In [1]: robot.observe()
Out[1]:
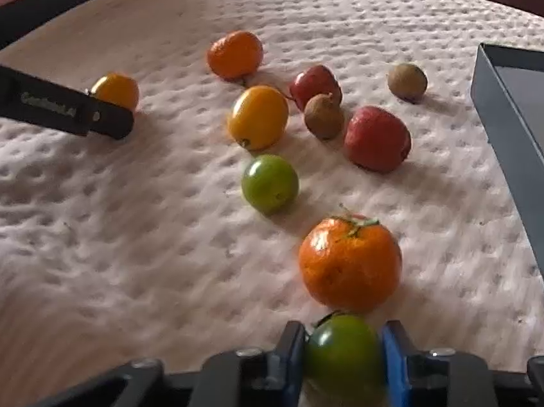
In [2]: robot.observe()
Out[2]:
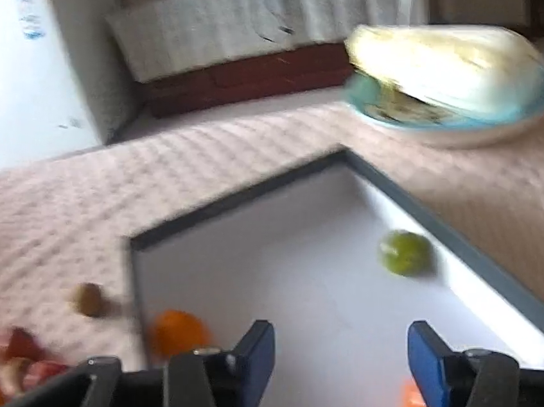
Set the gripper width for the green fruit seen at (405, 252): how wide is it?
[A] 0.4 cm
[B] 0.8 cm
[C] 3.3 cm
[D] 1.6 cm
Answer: [C]
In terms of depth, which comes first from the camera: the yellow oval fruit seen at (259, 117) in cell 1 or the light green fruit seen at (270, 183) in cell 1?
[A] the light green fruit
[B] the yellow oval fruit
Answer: [A]
